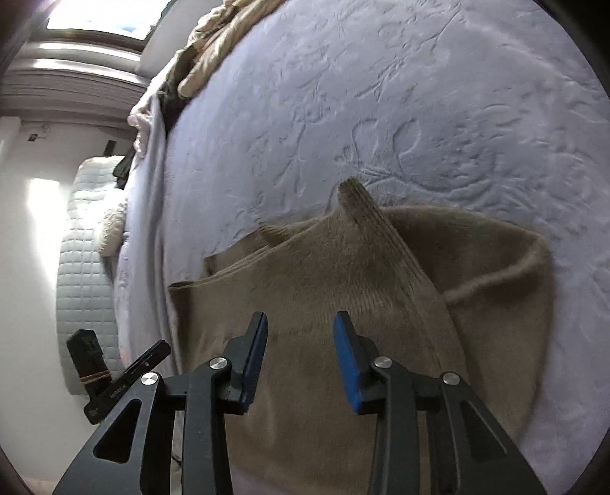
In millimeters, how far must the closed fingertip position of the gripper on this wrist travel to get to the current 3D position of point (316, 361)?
55

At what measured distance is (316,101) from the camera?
7.34 inches

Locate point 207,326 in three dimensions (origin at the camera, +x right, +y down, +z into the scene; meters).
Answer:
(-0.119, 0.085, 0.279)

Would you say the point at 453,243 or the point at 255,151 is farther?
the point at 255,151

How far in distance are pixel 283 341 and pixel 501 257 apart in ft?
0.556

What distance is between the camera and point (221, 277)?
261 mm

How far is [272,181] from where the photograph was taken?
0.725 ft

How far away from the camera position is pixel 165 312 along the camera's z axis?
45.3cm

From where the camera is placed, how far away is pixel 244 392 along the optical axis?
69mm

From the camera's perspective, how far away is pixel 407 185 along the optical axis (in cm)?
13.2

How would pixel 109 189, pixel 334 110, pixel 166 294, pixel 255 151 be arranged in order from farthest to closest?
pixel 109 189 → pixel 166 294 → pixel 255 151 → pixel 334 110

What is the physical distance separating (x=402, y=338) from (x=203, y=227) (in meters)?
0.300

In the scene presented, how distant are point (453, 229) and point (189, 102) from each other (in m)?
0.758

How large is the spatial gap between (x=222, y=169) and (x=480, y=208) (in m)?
0.302

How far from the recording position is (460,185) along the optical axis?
108 millimetres

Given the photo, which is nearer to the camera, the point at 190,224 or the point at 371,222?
the point at 371,222

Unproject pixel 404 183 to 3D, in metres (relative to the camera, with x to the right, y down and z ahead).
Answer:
(0.067, -0.050, 0.133)

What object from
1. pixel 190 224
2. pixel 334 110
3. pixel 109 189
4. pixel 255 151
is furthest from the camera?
pixel 109 189

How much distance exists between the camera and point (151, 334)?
478mm

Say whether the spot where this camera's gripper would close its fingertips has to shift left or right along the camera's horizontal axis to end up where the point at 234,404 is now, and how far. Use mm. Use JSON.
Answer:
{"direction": "left", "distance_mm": 22}

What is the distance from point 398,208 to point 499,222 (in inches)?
2.50

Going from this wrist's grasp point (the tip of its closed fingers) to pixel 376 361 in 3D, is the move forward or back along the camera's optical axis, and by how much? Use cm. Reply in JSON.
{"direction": "back", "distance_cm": 5.3}

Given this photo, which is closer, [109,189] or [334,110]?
[334,110]

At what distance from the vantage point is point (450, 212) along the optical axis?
11.1 cm

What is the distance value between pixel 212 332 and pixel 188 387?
22.6 cm

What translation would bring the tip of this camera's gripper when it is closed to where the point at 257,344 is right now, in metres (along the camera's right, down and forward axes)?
(-0.019, -0.002, -0.036)

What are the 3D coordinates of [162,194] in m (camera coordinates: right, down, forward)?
(-0.365, -0.178, 0.528)
